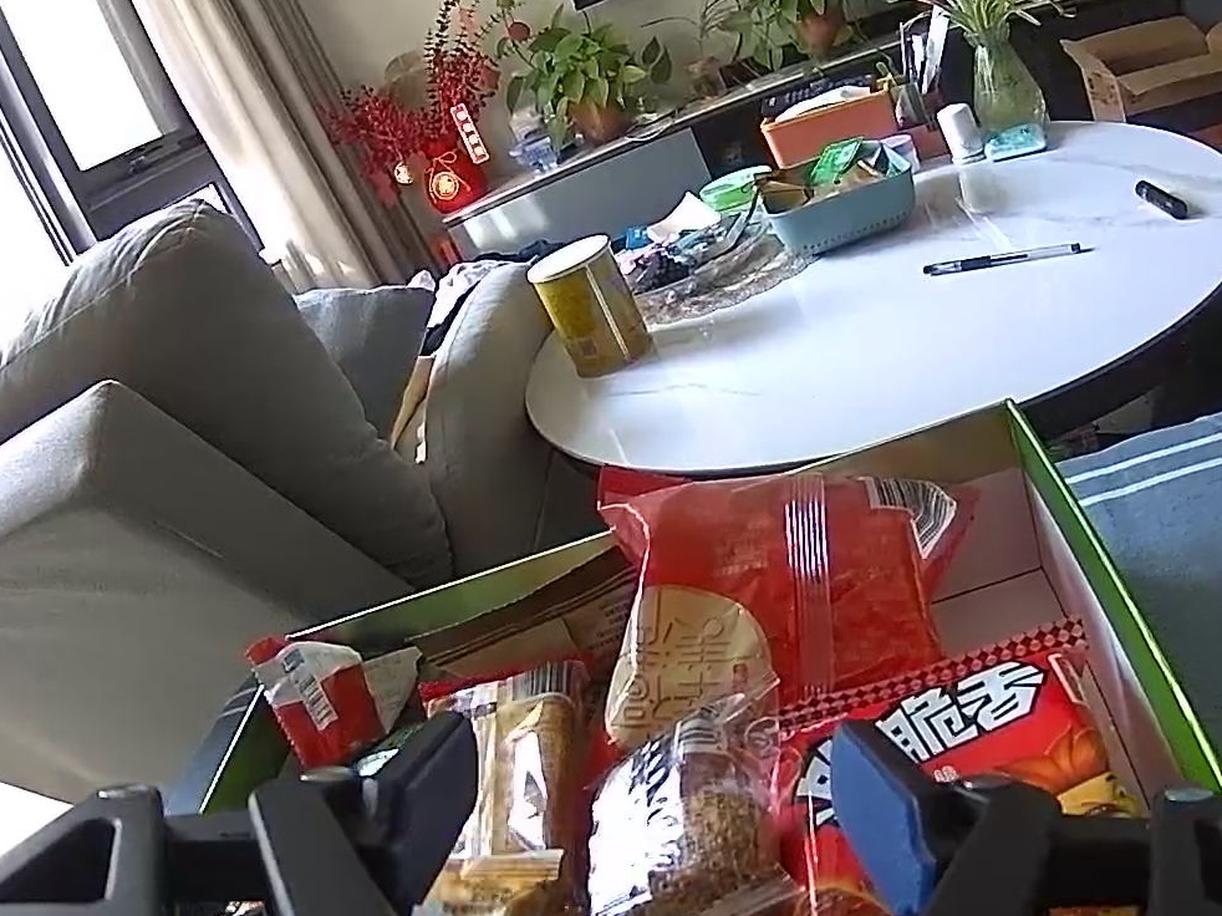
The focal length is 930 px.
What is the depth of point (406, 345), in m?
0.786
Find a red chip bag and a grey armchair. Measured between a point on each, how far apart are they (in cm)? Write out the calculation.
Red chip bag: pixel (792, 580), depth ≈ 24.1 cm
Grey armchair: pixel (45, 558), depth ≈ 44.3 cm
Offset in the image plane ≈ 38.1 cm
Depth offset = 44.3 - 24.1 = 20.2 cm
Distance = sqrt(offset in the image plane^2 + depth offset^2) = sqrt(38.1^2 + 20.2^2) = 43.1 cm
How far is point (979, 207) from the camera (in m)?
0.870
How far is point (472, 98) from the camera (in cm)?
218.4
